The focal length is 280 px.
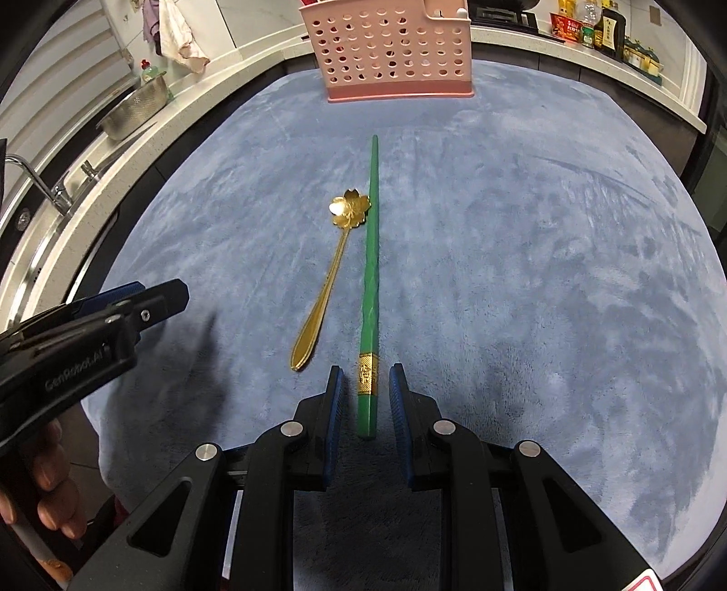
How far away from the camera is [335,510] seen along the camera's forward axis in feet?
0.339

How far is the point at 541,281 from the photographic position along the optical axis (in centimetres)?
13.4

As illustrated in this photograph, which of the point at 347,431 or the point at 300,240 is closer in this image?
the point at 347,431

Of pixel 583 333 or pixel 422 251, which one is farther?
pixel 422 251

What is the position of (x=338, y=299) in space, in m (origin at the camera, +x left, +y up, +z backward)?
(0.015, 0.004, -0.154)

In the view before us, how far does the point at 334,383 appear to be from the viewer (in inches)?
4.20

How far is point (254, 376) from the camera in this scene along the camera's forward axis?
0.143 metres

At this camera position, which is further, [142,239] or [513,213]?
[142,239]

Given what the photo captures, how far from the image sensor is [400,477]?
0.106 metres

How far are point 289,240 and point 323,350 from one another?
0.274ft

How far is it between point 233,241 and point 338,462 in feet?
0.563

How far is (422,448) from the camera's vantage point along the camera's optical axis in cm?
7.2

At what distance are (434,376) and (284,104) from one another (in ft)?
1.371

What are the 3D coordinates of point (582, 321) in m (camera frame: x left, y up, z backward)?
(-0.116, -0.008, -0.118)

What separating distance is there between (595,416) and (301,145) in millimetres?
316

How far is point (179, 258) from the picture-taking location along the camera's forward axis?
205mm

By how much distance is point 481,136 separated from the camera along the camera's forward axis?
203mm

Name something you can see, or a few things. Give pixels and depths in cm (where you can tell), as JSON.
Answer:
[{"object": "green chopstick", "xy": [370, 255], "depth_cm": 15.9}, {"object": "gold flower-bowl spoon", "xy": [332, 268], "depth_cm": 16.5}, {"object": "blue mat", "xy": [523, 273], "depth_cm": 13.9}, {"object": "pink perforated utensil holder", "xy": [391, 50]}]
